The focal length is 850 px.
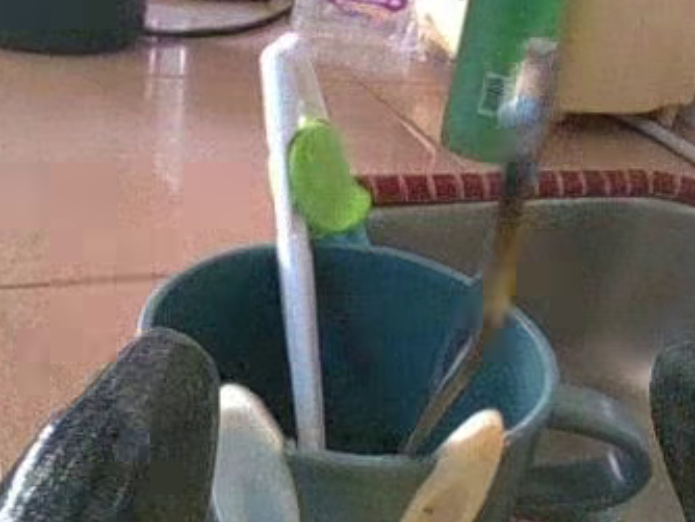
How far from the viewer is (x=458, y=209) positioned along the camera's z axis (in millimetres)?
508

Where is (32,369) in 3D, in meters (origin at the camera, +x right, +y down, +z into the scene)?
(-0.113, 0.039, 0.304)

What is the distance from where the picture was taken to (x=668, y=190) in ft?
1.850

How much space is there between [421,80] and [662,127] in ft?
0.629

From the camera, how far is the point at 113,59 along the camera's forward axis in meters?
0.634

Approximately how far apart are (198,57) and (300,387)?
518 mm

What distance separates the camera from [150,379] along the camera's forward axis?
3.29 inches

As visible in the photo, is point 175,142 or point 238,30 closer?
point 175,142

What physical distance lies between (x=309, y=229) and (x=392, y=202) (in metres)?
0.288

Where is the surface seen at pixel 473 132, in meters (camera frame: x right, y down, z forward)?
(0.081, -0.081, 0.537)

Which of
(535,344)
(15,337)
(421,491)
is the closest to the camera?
(421,491)

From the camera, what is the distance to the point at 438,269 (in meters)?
0.206

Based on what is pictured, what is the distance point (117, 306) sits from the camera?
34.5cm

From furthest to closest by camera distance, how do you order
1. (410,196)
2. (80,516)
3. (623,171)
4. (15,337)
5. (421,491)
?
1. (623,171)
2. (410,196)
3. (15,337)
4. (421,491)
5. (80,516)

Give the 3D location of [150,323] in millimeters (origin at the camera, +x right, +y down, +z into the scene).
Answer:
(-40, 13, 175)

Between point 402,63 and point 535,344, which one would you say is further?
point 402,63

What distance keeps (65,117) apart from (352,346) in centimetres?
36.8

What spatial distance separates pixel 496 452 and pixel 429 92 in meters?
0.544

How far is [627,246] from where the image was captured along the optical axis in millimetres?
566

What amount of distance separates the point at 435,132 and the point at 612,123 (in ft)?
0.510

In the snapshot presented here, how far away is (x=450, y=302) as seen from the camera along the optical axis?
8.12 inches

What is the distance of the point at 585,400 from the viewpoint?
18.5 centimetres

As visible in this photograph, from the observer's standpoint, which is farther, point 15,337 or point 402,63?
point 402,63
